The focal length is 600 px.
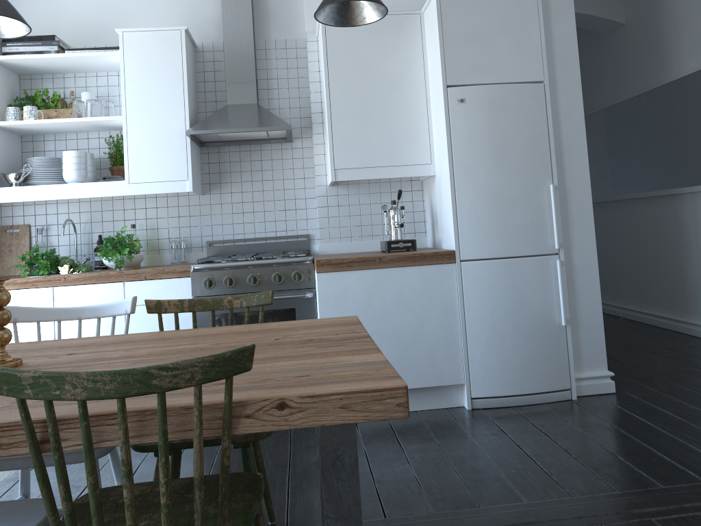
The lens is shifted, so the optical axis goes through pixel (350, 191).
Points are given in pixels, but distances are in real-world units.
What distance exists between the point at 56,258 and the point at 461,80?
2617 mm

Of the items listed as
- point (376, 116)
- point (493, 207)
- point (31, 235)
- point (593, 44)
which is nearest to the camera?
point (493, 207)

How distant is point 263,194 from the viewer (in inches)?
163

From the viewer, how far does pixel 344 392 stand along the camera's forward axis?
116 centimetres

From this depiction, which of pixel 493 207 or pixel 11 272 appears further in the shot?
pixel 11 272

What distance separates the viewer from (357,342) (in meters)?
1.69

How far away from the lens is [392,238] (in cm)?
376

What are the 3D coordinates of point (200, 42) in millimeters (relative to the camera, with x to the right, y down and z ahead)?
(-1041, -1032, 4176)

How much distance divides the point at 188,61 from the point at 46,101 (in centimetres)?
105

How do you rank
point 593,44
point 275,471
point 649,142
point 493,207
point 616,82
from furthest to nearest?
point 593,44
point 616,82
point 649,142
point 493,207
point 275,471

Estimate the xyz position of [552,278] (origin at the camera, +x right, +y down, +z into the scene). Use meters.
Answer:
(1.14, 0.49, 3.40)

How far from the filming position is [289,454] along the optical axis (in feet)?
9.28

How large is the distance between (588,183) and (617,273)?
2.86m

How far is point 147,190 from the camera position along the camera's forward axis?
12.2 ft

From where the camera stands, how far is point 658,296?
5.30 metres

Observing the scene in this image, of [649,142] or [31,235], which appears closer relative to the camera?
[31,235]

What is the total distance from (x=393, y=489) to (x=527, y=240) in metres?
1.59

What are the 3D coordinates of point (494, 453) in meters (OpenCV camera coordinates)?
(0.64, 1.16, 2.67)

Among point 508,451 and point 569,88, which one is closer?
point 508,451

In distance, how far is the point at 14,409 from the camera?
119 centimetres

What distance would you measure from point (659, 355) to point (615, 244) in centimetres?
187

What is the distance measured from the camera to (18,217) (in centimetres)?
399

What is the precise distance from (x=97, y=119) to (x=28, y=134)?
2.17 ft
